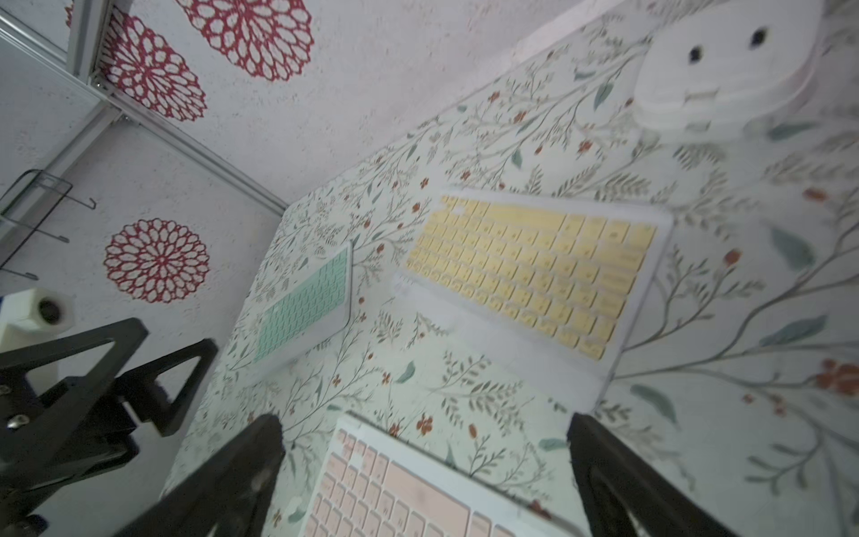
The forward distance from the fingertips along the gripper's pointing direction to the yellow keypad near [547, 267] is 7 inches.
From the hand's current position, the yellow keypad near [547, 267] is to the right.
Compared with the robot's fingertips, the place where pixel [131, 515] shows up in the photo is lower.
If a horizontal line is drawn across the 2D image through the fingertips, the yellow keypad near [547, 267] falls above it.
